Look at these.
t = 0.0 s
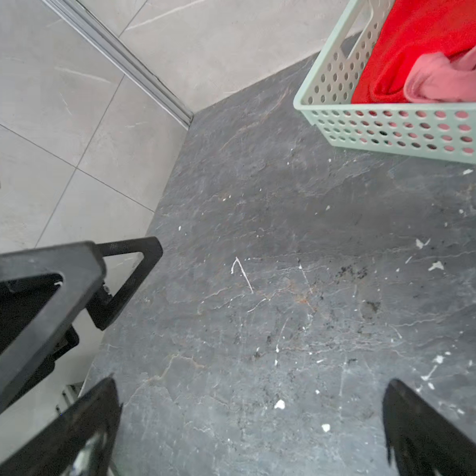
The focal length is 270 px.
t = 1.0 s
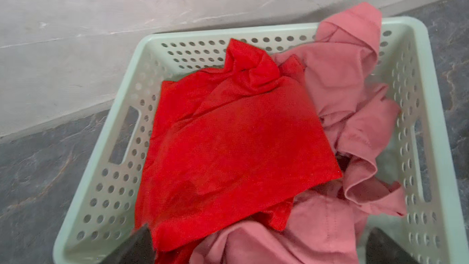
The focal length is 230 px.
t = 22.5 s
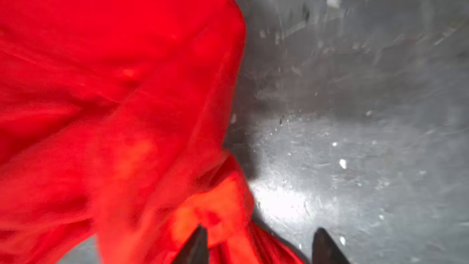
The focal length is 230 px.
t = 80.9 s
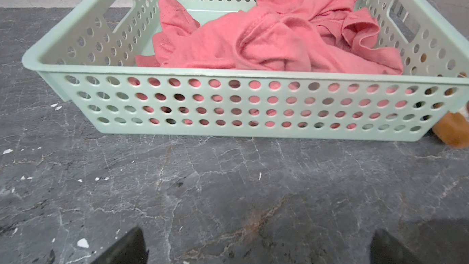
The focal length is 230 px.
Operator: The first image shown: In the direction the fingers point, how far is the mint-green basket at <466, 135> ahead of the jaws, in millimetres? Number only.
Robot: 166
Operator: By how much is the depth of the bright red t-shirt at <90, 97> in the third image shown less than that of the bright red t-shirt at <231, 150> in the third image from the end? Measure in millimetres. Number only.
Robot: 55
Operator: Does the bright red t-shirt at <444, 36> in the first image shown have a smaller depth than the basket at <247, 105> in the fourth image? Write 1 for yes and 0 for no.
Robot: 0
